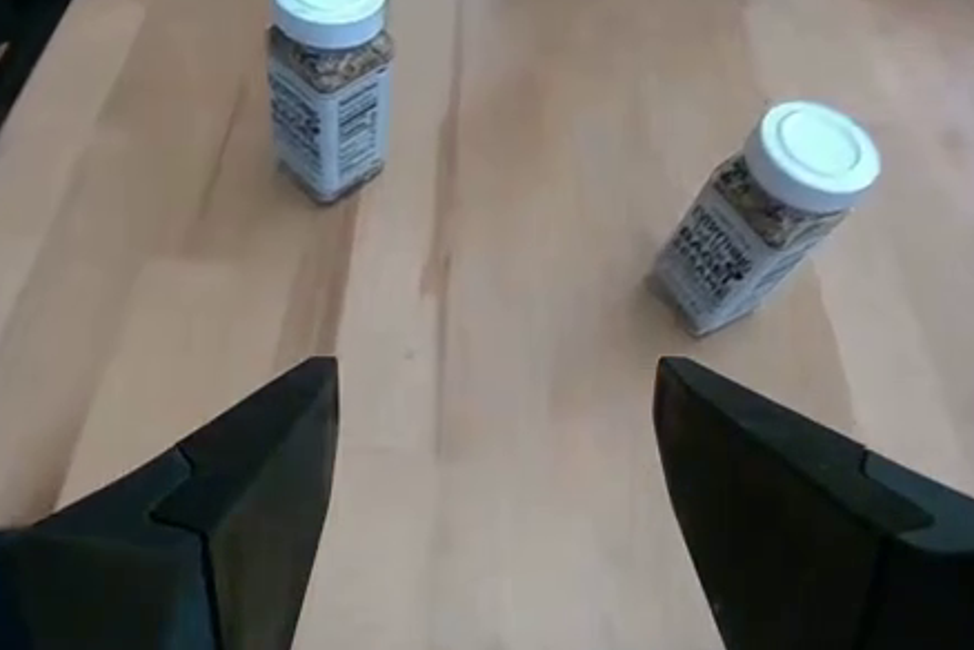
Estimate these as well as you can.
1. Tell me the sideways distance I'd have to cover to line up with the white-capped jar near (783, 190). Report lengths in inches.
Just about 5 in right.
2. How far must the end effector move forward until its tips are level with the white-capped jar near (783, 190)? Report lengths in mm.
The white-capped jar near (783, 190): 157 mm.
